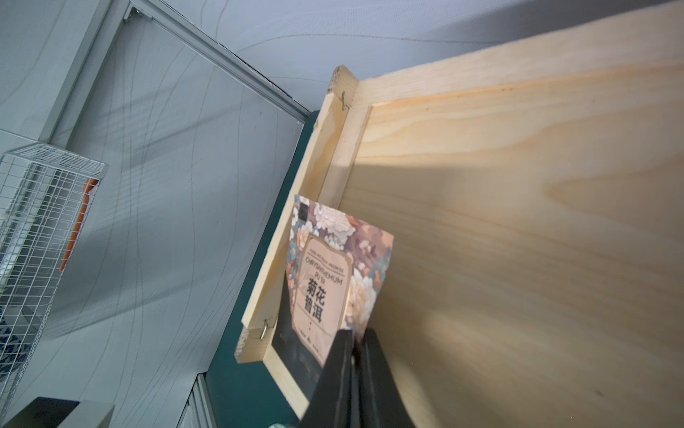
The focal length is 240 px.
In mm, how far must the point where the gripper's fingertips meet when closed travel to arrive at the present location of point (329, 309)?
15

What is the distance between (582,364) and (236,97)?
0.67 metres

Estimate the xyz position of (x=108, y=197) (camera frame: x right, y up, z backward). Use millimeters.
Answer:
(-473, 24, -475)

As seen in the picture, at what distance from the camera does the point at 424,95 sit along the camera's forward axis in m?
0.13

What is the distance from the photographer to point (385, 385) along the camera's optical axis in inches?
2.71

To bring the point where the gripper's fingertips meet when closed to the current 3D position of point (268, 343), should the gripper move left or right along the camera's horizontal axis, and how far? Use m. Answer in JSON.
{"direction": "left", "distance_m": 0.049}

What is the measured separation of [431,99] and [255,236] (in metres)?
0.62

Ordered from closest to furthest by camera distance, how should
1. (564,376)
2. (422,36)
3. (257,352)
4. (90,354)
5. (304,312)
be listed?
(564,376) → (304,312) → (257,352) → (422,36) → (90,354)

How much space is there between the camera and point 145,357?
56.5cm

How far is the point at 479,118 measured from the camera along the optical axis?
4.18 inches

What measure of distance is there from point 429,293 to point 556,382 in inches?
1.68

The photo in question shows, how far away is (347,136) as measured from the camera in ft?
0.53

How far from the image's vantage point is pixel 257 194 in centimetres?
64.2

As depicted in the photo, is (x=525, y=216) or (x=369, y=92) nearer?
(x=525, y=216)

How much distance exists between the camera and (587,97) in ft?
0.27

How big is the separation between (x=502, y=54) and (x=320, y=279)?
0.403 feet

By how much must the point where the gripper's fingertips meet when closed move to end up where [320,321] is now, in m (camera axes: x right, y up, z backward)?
(-0.012, 0.004, -0.011)

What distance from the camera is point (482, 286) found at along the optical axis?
8.7cm

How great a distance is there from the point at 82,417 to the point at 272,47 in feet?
1.59

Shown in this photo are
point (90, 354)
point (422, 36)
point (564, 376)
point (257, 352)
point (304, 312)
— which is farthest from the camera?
point (90, 354)

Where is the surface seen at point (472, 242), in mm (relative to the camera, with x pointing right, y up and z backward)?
(50, -12, -94)

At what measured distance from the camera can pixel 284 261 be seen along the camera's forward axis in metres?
0.16

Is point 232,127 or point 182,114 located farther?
point 232,127

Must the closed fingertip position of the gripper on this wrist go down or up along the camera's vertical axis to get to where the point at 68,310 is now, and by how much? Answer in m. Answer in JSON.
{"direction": "down", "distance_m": 0.134}

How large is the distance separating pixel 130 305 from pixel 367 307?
2.226 feet

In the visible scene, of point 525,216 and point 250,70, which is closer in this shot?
point 525,216

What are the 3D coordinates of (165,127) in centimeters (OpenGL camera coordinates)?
(-38.4, 16.3, -50.6)
